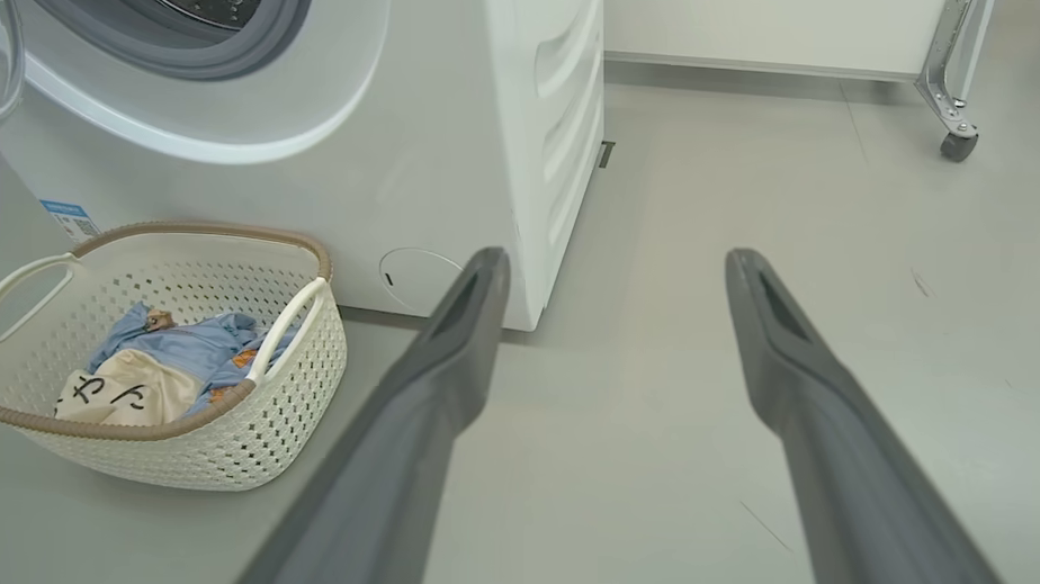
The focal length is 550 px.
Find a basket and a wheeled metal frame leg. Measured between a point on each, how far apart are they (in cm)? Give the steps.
Basket: at (207, 269), depth ≈ 60.6 cm
Wheeled metal frame leg: at (958, 145), depth ≈ 91.5 cm
Offset in the image plane ≈ 106.4 cm
Depth offset = 91.5 − 60.6 = 30.9 cm
Distance = √(offset in the image plane² + depth offset²) = √(106.4² + 30.9²) = 110.8 cm
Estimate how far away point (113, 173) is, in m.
0.563
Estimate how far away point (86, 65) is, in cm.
50.4
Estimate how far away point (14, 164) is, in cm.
58.3
